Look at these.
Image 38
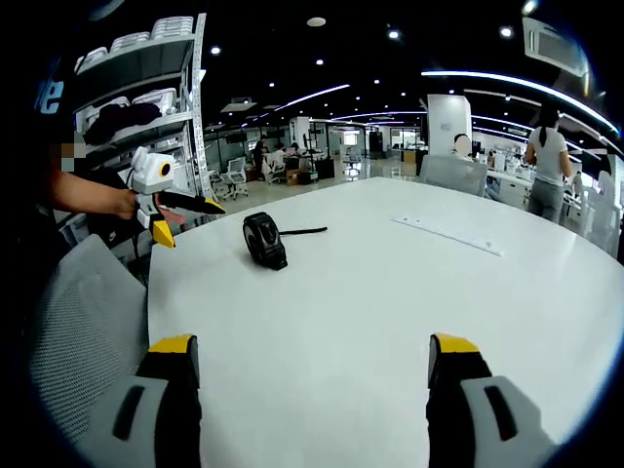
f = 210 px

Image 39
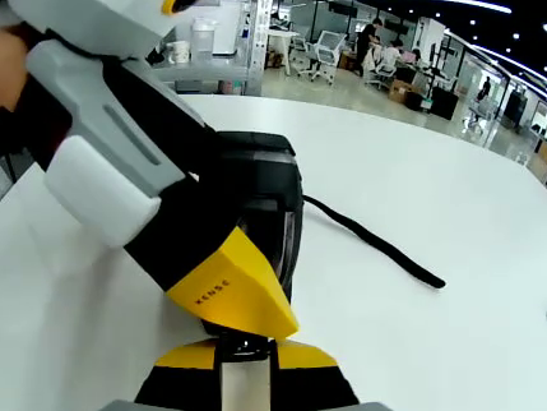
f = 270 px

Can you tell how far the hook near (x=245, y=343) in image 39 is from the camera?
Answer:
11.8 cm
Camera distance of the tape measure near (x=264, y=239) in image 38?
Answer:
34.2 cm
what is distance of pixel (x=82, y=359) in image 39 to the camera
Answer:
9.9 cm
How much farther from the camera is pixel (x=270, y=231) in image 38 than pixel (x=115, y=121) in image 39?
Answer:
28.0 cm
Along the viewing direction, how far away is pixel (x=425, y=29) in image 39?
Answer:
401.0 cm
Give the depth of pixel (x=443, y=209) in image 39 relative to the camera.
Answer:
26.6 cm
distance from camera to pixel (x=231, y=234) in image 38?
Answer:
51.5 cm
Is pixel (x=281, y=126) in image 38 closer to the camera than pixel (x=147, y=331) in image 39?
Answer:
no
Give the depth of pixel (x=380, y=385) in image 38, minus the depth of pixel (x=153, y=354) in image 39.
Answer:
4.0 cm
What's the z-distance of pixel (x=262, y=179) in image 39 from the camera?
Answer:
10.5 cm
